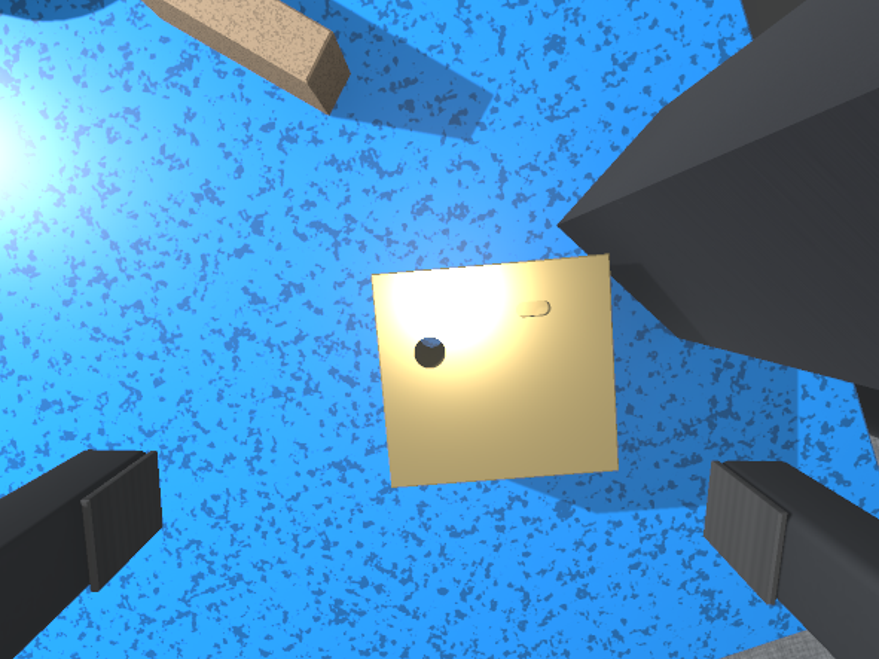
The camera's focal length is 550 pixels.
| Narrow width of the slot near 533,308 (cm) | 0.5 |
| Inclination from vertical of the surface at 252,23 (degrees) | 90 |
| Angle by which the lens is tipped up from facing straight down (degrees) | 6 |
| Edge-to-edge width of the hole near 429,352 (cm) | 1.1 |
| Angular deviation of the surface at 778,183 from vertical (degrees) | 0 |
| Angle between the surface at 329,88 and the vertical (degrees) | 0 |
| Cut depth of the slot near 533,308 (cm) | 0.4 |
